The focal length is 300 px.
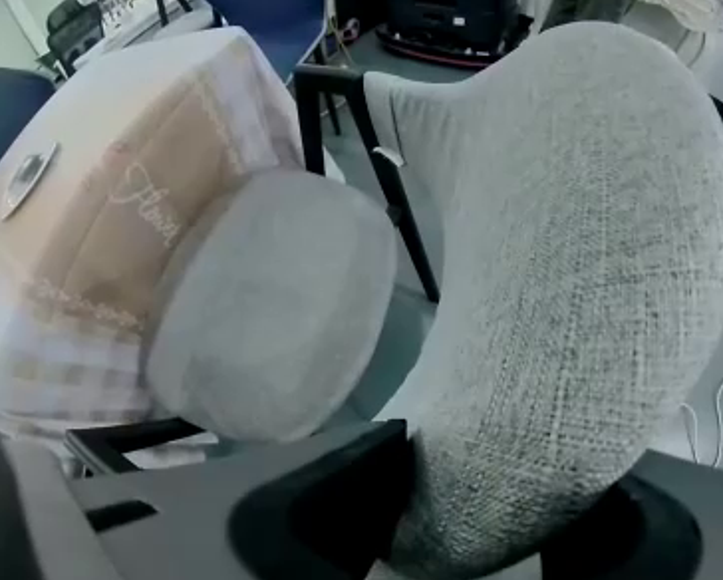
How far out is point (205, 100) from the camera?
1.305 feet

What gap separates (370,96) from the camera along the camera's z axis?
29.0 cm

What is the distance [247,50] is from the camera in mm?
408

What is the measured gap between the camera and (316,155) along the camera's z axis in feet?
1.507

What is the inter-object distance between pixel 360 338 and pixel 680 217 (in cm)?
33.0

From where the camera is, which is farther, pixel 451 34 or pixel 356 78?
pixel 451 34

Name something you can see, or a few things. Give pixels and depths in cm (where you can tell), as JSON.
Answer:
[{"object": "hanging cloth", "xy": [116, 225]}, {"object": "backrest", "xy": [590, 265], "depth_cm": 5.9}]

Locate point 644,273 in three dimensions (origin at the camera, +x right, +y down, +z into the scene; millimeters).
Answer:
(62, -4, 47)

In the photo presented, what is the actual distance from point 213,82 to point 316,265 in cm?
31.5

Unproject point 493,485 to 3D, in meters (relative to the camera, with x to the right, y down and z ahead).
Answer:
(0.030, 0.051, 0.064)

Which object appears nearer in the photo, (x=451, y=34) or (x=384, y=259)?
(x=384, y=259)

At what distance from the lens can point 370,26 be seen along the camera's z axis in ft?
4.966

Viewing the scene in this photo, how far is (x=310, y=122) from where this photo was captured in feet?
1.293

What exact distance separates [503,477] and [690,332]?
5.6cm

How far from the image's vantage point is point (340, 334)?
1.184ft

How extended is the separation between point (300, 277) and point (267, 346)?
9.6 centimetres

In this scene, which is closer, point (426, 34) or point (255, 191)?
point (255, 191)

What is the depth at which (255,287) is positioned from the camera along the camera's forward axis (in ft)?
1.320
